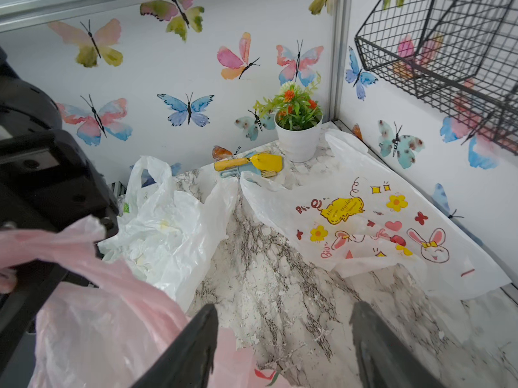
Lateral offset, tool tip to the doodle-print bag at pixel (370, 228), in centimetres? 16.3 cm to the right
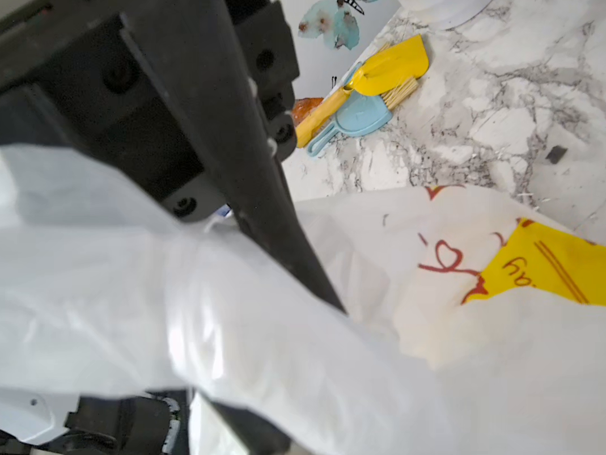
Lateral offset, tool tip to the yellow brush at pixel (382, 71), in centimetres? 10.0 cm to the right
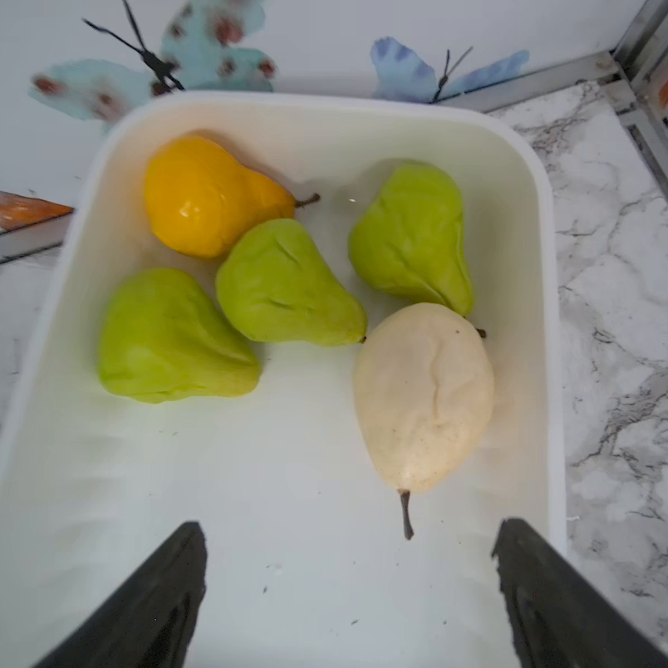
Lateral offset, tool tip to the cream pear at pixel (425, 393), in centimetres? 3.7 cm to the right
